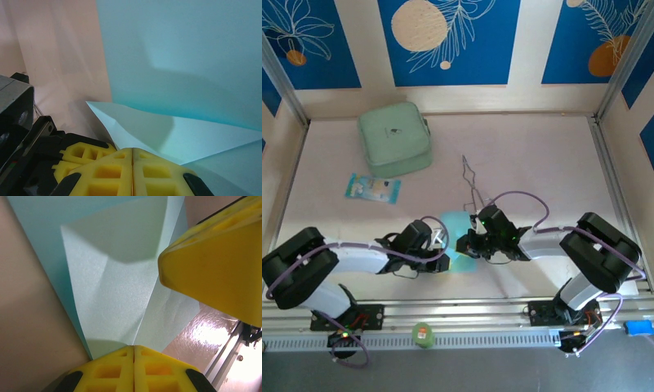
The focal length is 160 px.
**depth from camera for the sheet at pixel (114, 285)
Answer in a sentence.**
Along the camera's viewing axis, the sheet at pixel (114, 285) is 7.9 centimetres out.

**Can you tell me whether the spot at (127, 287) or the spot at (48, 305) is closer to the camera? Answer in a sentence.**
Comparing how far the spot at (127, 287) and the spot at (48, 305) are from the camera, the nearer is the spot at (48, 305).

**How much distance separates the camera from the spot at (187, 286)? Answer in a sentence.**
The spot at (187, 286) has a depth from the camera of 6.5 centimetres.

